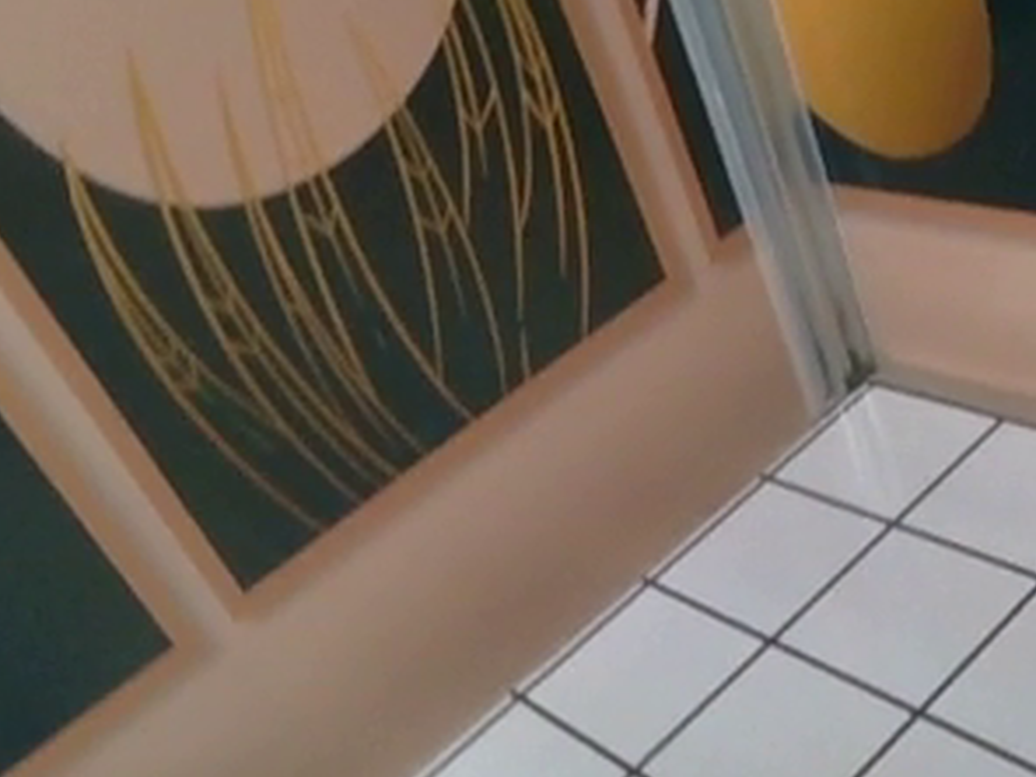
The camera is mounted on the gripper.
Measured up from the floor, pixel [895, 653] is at 0.0 centimetres.
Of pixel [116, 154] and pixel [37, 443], pixel [116, 154] is higher.
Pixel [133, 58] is 35.8 centimetres above the floor.
